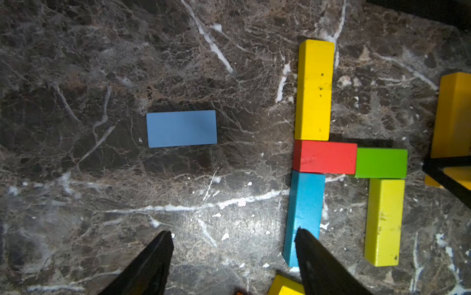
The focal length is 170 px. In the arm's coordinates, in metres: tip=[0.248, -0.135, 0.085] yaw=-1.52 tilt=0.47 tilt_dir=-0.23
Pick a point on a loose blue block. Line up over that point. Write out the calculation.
Loose blue block: pixel (182, 128)
Where the gripper would land: (221, 195)
Error right in the image ≈ -0.036 m
Error up in the image ≈ 0.062 m
Image right, in the arm's axes = (cos(yaw), sin(yaw)) = (cos(-1.52), sin(-1.52)) = (0.051, -0.999)
Image up, in the arm's axes = (-sin(yaw), cos(yaw)) = (0.999, 0.051)
Move = error right × image right + error up × image up = -0.036 × (0.051, -0.999) + 0.062 × (0.999, 0.051) = (0.060, 0.039) m
New position = tip + move = (0.248, -0.135) + (0.060, 0.039) = (0.308, -0.096) m
Distance to move = √(0.060² + 0.039²) = 0.072 m
Lined up before the move (within 0.02 m)? 0.072 ≥ 0.02, so no
